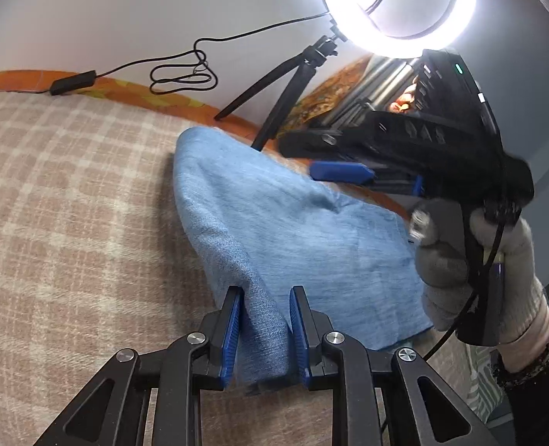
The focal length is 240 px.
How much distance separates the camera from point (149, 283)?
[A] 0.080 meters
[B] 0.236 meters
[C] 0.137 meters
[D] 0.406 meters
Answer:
[C]
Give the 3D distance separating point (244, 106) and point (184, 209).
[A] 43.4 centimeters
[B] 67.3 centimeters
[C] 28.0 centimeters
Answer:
[C]
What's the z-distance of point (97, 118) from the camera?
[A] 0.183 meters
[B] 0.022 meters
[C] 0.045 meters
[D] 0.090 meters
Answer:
[A]
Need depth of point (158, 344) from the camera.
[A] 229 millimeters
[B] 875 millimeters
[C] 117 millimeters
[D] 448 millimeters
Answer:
[C]
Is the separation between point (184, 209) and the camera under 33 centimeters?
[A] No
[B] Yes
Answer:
[B]
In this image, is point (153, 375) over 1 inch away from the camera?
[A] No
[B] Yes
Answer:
[B]
